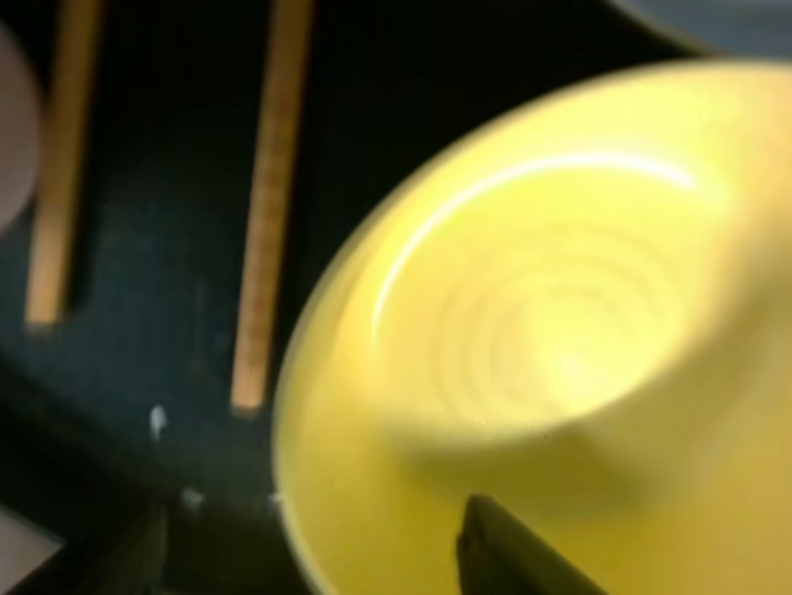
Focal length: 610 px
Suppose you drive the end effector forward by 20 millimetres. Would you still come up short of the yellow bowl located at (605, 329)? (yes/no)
Yes
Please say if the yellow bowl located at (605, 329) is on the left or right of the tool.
right
